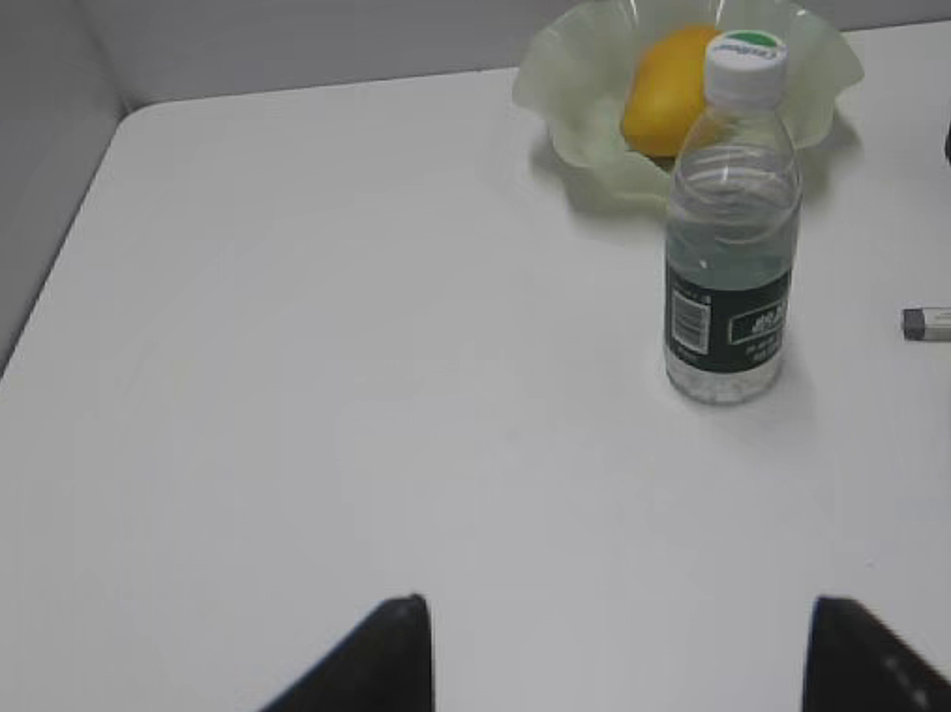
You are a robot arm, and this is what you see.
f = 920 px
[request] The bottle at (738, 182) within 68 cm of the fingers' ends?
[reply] Yes
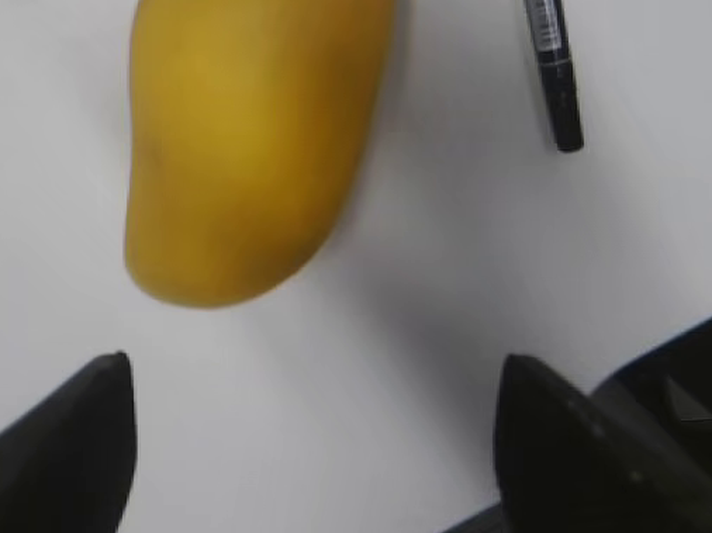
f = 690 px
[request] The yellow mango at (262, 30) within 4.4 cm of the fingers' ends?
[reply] No
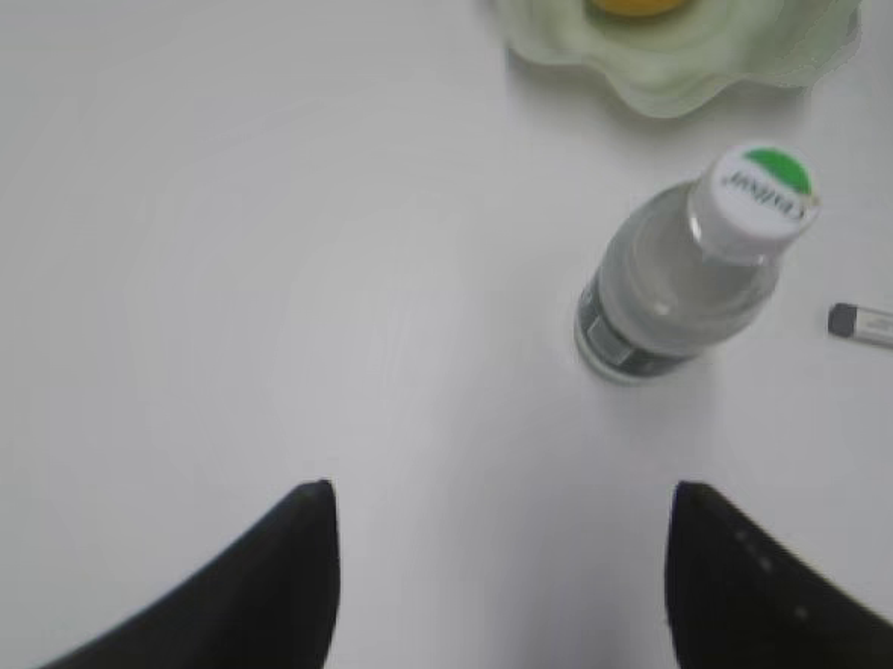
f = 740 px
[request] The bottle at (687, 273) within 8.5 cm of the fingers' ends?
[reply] No
